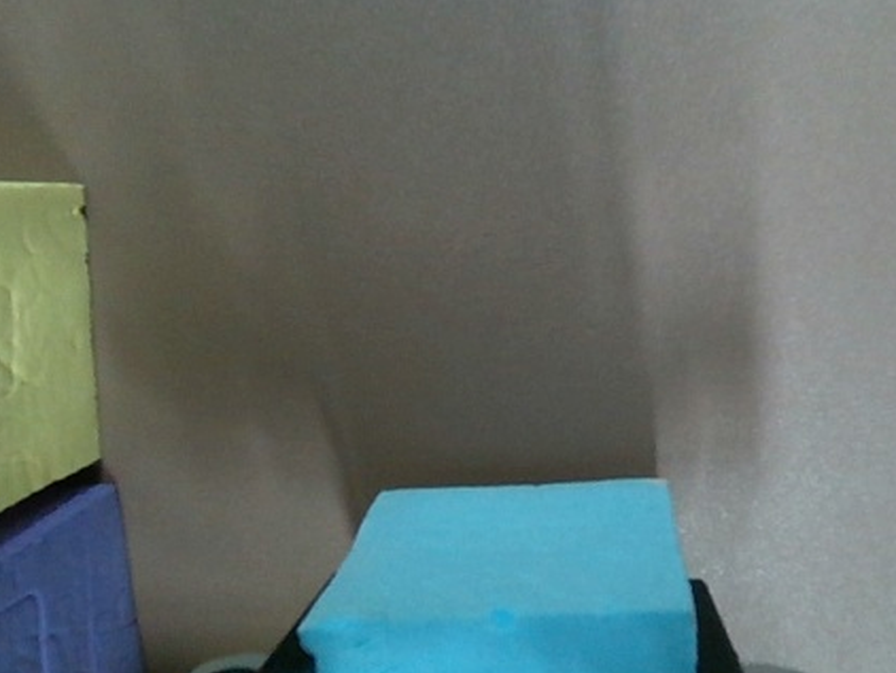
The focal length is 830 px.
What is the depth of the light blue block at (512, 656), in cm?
12.6
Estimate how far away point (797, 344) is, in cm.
17.7
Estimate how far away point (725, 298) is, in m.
0.18
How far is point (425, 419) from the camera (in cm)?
18.4
